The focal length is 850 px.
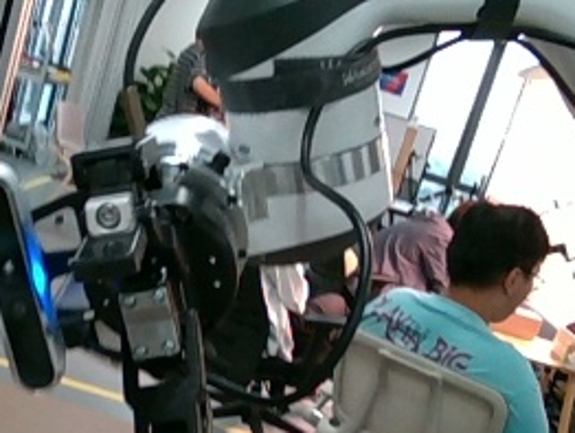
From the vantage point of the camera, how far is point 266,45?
17.92 inches

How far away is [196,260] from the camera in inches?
16.05

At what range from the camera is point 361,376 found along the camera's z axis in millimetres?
2023

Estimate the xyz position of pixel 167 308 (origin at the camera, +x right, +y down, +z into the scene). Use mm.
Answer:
(-56, 43, 392)

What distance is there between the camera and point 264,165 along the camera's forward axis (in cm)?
46.7

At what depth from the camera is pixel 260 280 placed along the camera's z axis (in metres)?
0.466

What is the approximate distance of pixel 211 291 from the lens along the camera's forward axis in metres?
0.416

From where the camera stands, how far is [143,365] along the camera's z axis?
399 millimetres

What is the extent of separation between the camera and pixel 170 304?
394mm

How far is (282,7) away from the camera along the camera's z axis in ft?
1.482
